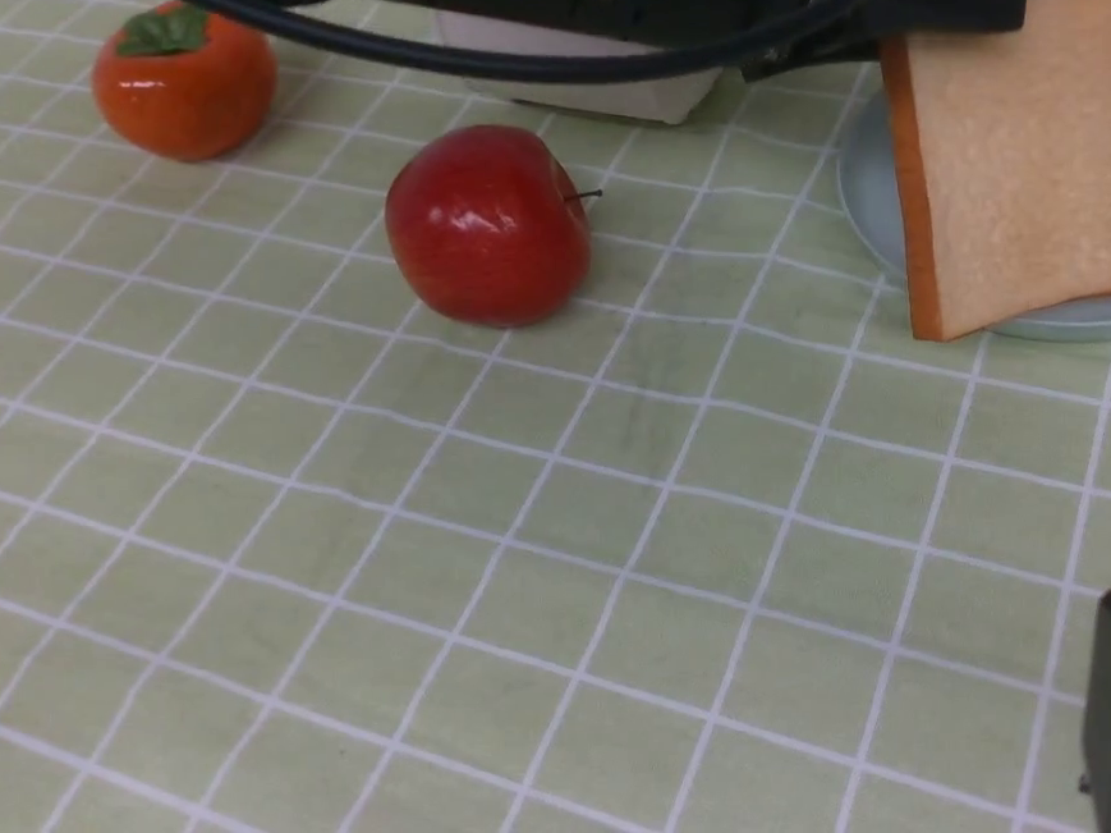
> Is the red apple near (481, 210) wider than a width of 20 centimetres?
no
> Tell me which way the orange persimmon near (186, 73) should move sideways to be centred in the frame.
right
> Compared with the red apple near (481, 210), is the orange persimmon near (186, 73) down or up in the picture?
up
